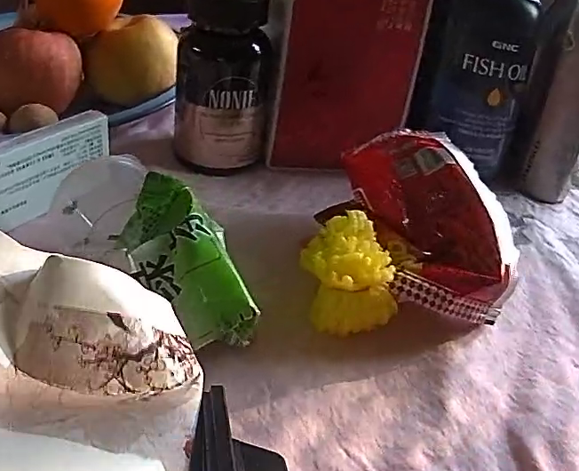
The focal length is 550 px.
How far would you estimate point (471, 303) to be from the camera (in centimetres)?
24.5

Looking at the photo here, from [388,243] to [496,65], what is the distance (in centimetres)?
17.2

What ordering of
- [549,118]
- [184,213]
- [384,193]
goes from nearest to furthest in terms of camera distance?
[184,213]
[384,193]
[549,118]

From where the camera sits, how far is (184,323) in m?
0.19

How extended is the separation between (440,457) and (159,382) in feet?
0.49

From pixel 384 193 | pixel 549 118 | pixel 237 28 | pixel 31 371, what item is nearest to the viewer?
pixel 31 371

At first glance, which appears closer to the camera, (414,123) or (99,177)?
(99,177)

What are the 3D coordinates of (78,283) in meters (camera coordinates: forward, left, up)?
(0.111, 0.045, -0.010)

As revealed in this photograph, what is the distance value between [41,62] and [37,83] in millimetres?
15

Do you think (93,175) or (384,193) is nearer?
(93,175)

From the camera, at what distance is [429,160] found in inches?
11.28

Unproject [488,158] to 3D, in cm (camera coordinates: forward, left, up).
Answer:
(38.6, -15.0, 5.7)

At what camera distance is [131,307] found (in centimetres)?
11.5

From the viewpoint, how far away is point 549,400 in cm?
24.1

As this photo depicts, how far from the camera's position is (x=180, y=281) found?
0.643ft

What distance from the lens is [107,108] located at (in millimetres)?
404

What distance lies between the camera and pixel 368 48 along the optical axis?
13.27 inches

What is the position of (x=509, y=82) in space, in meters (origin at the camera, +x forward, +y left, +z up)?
(0.350, -0.156, 0.106)

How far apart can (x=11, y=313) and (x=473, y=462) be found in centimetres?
19.3

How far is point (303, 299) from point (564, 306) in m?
0.17

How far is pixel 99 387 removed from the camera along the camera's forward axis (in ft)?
0.33

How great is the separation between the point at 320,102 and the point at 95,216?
17.8 cm
